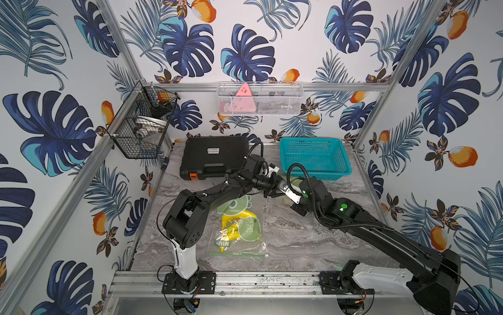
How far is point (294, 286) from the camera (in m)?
0.765
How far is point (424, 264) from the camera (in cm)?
41.3
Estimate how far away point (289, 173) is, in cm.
60.3
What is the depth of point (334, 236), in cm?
88.1
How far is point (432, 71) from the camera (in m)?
0.737
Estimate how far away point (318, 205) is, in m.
0.551
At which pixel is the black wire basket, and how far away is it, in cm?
(139, 129), 85.2 cm
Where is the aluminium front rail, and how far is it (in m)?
(251, 284), 0.771 m
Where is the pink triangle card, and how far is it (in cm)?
(243, 101), 92.9 cm
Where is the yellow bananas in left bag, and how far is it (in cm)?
(230, 230), 87.3 cm
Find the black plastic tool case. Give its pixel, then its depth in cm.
(208, 156), 108.8 cm
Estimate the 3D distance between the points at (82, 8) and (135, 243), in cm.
91.4
